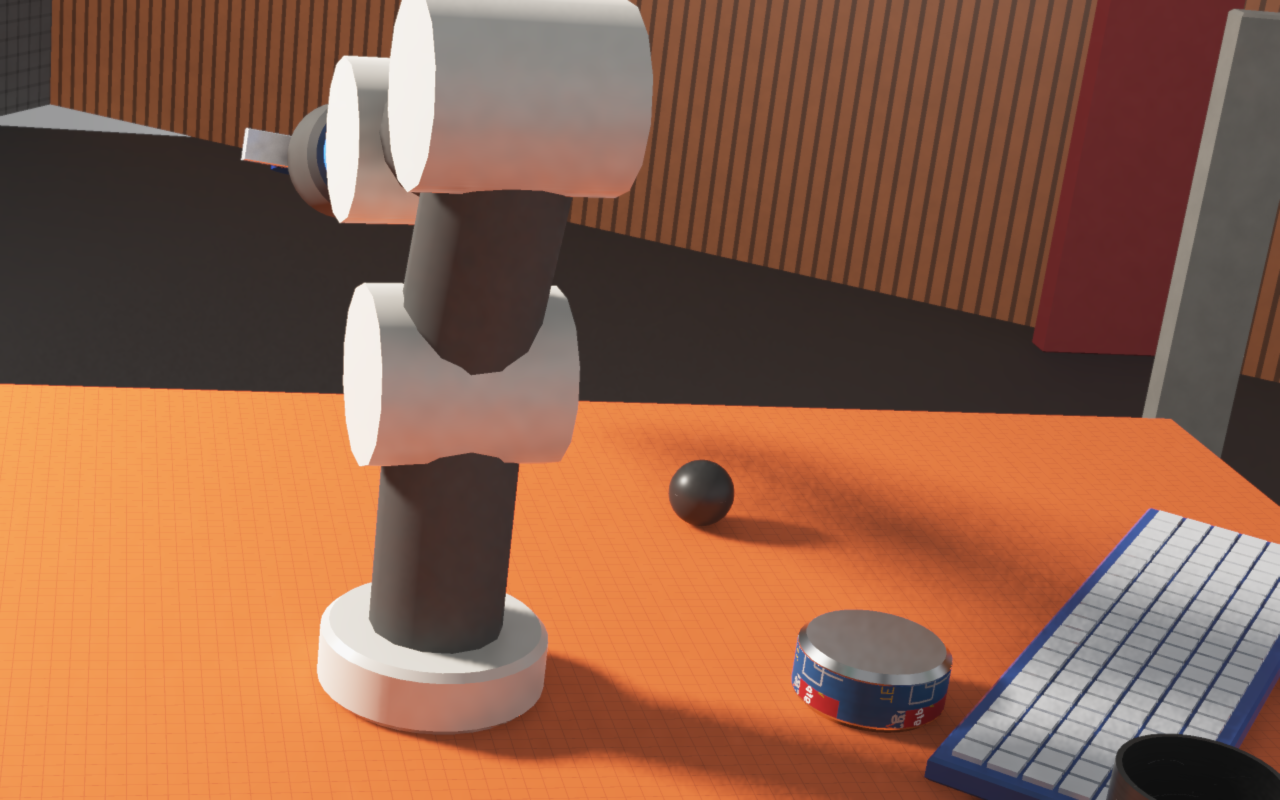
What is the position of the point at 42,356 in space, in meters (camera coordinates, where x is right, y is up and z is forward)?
(-1.070, 0.078, 3.728)

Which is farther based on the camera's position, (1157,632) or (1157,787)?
(1157,632)

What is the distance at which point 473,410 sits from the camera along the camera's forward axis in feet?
3.30

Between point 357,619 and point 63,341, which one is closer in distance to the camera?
point 357,619

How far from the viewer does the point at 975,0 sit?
14.656ft

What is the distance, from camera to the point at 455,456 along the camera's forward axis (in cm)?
102.6

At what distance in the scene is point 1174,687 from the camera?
116.6cm

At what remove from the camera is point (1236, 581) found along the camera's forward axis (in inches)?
51.93

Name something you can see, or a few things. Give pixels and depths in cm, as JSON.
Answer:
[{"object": "ball", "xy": [701, 492], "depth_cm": 132.0}]

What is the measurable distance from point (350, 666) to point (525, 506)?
305 millimetres

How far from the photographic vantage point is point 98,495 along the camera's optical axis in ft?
4.20

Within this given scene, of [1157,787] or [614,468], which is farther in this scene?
[614,468]

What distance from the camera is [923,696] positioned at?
3.635 feet

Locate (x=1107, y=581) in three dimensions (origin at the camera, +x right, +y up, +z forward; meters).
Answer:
(0.291, -0.113, 1.295)

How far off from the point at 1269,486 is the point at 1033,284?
90.9 cm

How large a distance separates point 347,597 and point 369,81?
0.28 metres

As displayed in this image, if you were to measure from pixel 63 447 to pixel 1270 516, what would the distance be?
834mm

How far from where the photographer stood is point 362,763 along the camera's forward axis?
1.02 m
